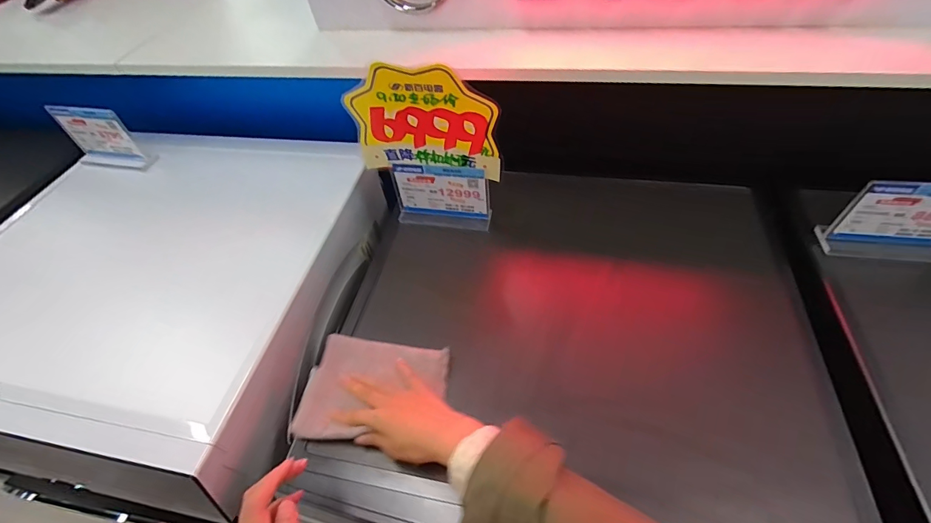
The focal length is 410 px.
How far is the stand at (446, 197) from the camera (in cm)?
64.4
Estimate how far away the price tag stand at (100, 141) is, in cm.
76.8
